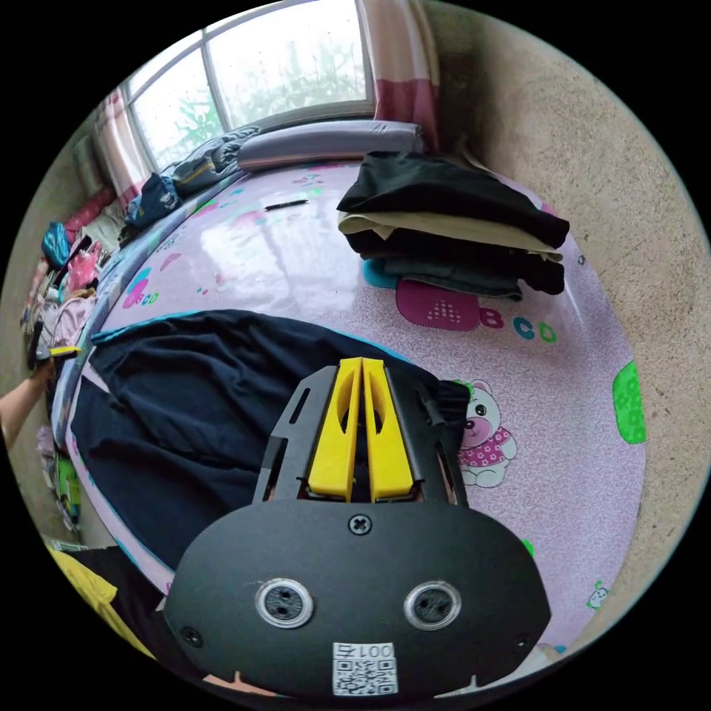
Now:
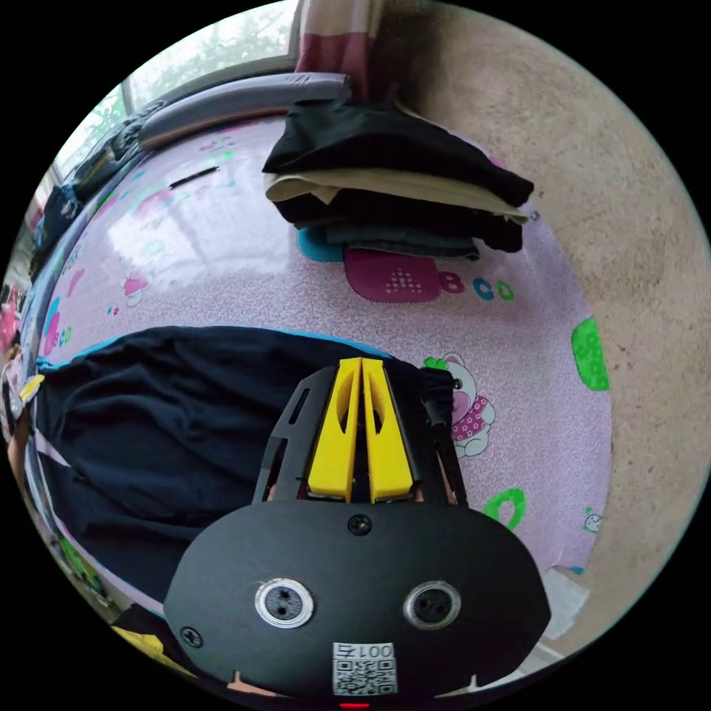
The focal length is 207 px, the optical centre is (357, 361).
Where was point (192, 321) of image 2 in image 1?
[267, 312]
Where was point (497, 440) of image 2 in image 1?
[514, 478]
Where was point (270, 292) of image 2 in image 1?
[332, 304]
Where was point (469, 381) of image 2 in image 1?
[493, 411]
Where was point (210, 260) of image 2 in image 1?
[291, 274]
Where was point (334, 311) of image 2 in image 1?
[379, 326]
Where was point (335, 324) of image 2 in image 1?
[378, 335]
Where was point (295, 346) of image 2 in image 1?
[339, 343]
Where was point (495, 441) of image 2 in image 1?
[512, 479]
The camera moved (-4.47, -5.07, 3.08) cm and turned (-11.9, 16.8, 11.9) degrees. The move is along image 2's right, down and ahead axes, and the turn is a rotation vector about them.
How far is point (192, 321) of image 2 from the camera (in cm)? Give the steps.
In image 1: (267, 312)
Lens distortion: too large to triangulate
Depth ≈ 24.1 cm
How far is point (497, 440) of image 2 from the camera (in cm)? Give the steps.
In image 1: (514, 478)
Lens distortion: too large to triangulate
Depth ≈ 25.7 cm
